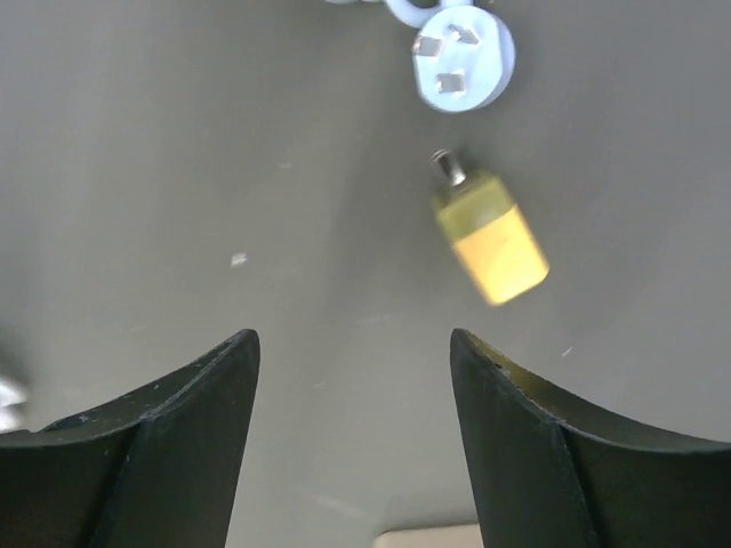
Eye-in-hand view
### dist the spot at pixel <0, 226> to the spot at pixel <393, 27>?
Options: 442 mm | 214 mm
214 mm

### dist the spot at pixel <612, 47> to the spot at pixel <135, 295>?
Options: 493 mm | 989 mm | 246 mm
246 mm

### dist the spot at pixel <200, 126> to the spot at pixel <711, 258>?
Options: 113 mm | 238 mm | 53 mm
238 mm

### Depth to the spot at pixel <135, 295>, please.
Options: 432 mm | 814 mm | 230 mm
230 mm

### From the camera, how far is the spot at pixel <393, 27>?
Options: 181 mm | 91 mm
181 mm

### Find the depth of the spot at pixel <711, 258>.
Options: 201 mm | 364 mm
201 mm

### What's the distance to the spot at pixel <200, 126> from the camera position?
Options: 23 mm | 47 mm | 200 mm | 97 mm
200 mm

